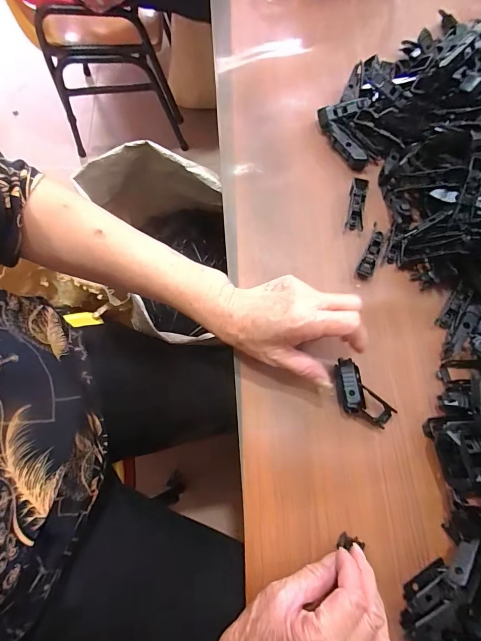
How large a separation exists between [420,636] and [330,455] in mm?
139

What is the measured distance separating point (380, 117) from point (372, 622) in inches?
18.84

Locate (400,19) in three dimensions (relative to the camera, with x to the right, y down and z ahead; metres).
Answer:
(0.229, -0.430, 0.484)

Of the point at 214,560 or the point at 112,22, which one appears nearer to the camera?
the point at 214,560

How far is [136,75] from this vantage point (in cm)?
93.3

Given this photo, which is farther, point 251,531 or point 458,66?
point 458,66

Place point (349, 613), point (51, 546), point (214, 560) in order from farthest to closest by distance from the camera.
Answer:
1. point (214, 560)
2. point (51, 546)
3. point (349, 613)

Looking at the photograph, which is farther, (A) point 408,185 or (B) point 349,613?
(A) point 408,185

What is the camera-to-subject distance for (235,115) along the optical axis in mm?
437

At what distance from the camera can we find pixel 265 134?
440 millimetres

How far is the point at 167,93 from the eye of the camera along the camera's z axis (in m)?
0.989

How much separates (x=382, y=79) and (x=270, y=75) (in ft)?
0.499

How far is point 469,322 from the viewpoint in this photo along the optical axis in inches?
13.30

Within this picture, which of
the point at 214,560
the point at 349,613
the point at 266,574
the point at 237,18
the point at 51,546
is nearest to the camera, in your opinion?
the point at 349,613

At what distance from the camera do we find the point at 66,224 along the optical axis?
287mm

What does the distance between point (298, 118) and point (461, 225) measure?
24.4 cm

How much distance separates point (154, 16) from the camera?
101.5 centimetres

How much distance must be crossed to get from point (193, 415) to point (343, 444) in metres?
0.196

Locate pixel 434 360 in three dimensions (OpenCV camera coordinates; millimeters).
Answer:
(198, 40, 346)

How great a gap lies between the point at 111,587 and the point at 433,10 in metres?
0.864

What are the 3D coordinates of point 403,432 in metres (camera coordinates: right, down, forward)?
(0.158, 0.108, 0.327)

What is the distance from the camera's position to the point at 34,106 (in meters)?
1.382

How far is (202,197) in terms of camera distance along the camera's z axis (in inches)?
25.17
